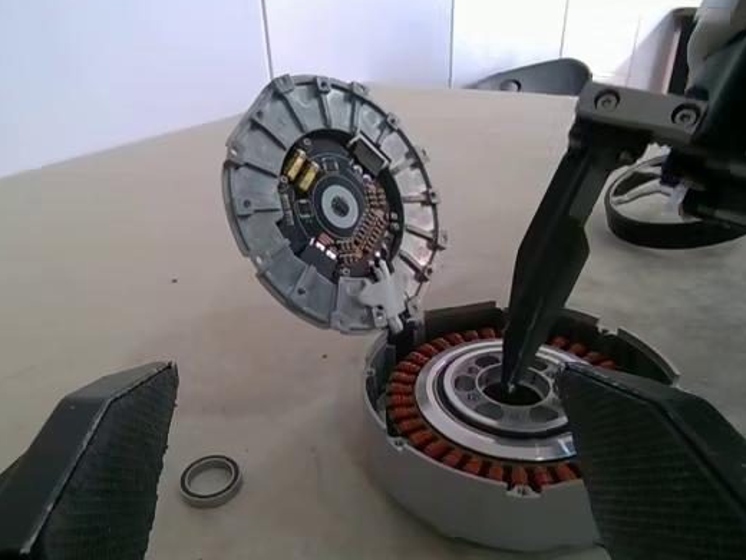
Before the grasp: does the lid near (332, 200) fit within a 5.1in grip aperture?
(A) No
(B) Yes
B
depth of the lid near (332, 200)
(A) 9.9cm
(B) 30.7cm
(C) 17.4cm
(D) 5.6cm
C
